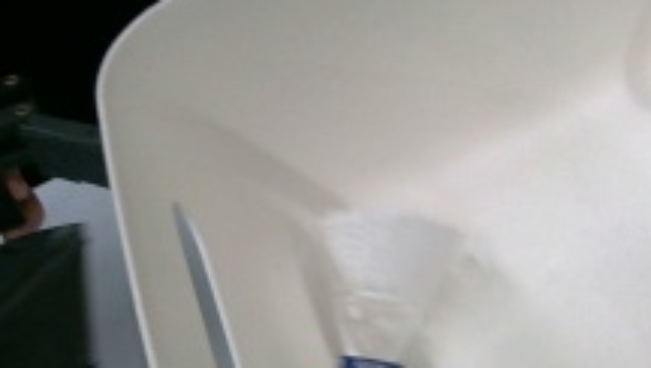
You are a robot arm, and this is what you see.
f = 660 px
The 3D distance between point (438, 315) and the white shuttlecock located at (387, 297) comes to 0.024 metres.
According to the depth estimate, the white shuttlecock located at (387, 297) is 0.296 metres from the camera.
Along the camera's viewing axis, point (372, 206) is 0.324 metres out.
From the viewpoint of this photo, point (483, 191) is 0.319 metres away.
